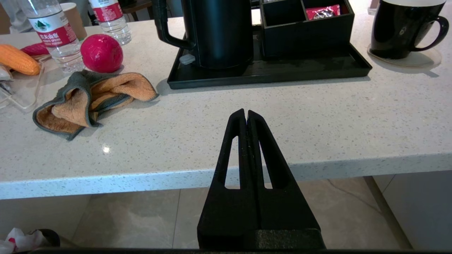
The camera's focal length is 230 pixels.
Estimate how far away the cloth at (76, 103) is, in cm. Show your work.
True size ≈ 19.5 cm
Endpoints: (36, 124), (138, 73)
Apparent size = √((138 - 36)² + (124 - 73)²) = 114 px
Depth = focal length · true size / apparent size = 230 · 19.5 / 114 = 39.3 cm
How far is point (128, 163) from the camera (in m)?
0.31
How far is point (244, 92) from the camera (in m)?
0.41
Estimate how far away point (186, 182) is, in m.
0.31
